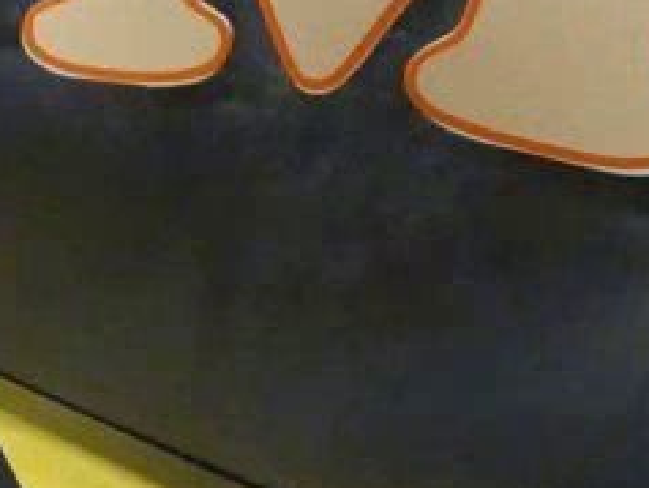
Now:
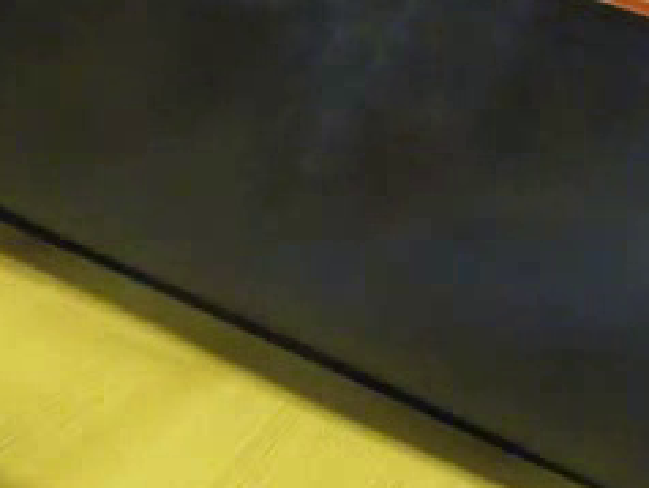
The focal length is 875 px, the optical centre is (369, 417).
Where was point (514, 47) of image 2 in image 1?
[421, 197]
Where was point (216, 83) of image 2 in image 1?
[156, 240]
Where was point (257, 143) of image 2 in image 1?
[198, 295]
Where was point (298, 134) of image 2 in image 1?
[233, 287]
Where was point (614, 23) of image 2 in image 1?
[512, 165]
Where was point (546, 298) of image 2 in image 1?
[477, 430]
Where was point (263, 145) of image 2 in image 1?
[203, 298]
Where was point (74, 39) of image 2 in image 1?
[26, 200]
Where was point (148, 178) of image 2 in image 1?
[104, 329]
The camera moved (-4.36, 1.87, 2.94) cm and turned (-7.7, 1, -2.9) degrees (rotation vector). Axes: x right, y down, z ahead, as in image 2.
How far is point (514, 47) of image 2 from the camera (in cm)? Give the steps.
In image 1: (421, 197)
Lens distortion: too large to triangulate
Estimated depth ≈ 38.7 cm
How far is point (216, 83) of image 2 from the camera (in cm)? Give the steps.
In image 1: (156, 240)
Lens distortion: too large to triangulate
Estimated depth ≈ 45.3 cm
